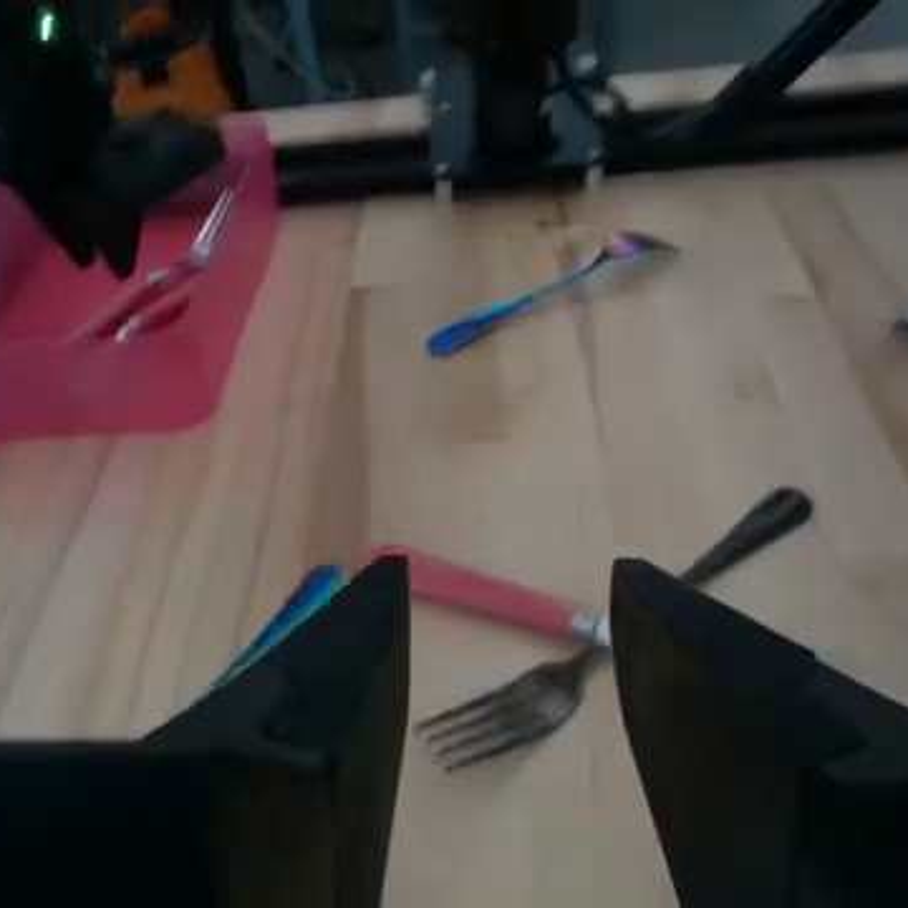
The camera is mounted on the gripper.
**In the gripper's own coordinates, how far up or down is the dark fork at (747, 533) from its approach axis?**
The up/down move of the end effector in its own frame that lines it up with the dark fork at (747, 533) is 0.094 m down.

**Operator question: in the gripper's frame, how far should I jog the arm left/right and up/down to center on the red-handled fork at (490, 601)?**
Go 0.003 m to the right and 0.113 m down.

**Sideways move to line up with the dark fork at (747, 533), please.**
0.115 m to the right.

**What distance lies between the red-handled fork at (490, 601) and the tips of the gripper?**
About 0.230 m straight-line.

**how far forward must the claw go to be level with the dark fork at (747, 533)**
0.225 m more.

